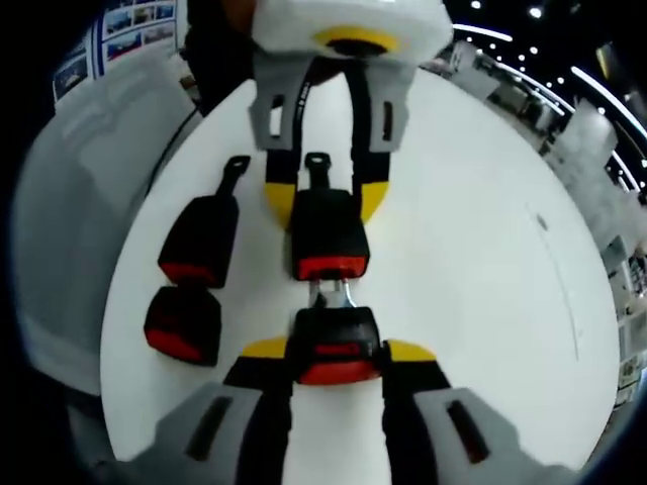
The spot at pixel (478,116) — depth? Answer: Approximately 536 mm.
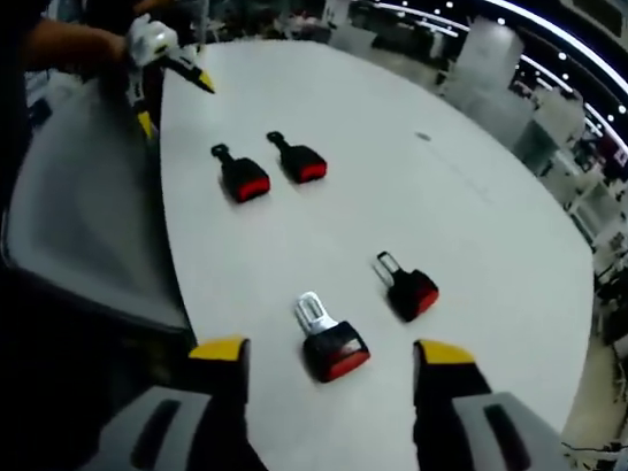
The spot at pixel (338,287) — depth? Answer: Approximately 261 mm.
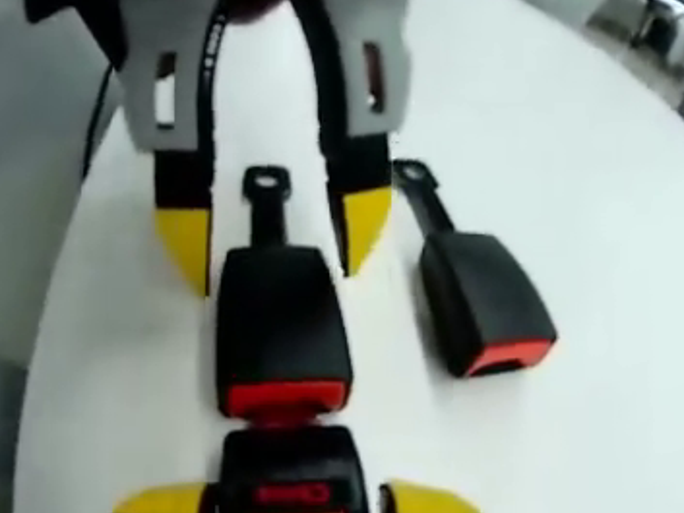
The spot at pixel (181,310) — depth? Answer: Approximately 177 mm.
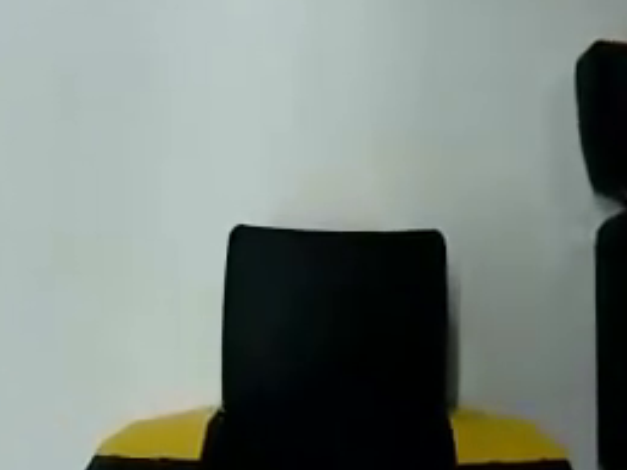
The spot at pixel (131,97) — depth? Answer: Approximately 159 mm.
